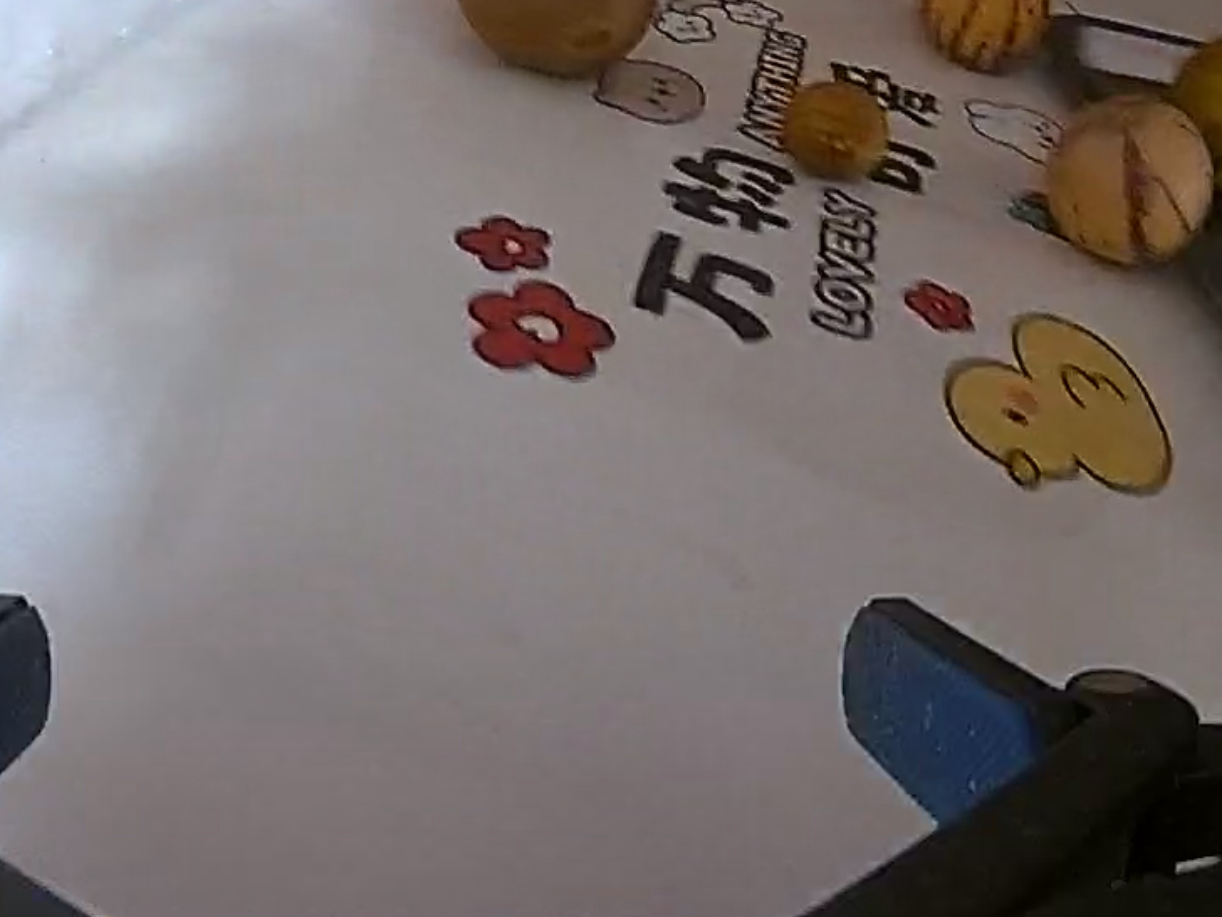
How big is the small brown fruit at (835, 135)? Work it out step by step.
Physical span ≈ 2.9 cm
Edges: (835, 76), (835, 182)
Span in the image = 182 - 76 = 106 px
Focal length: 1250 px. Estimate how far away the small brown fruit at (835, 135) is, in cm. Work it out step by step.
Distance = focal length * physical span / span in the image = 1250 * 2.9 / 106 = 34.2 cm
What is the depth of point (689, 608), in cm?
20.7
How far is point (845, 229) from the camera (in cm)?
31.2
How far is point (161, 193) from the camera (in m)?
0.279
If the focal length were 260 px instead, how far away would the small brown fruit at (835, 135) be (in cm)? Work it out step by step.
Distance = focal length * physical span / span in the image = 260 * 2.9 / 106 = 7.1 cm
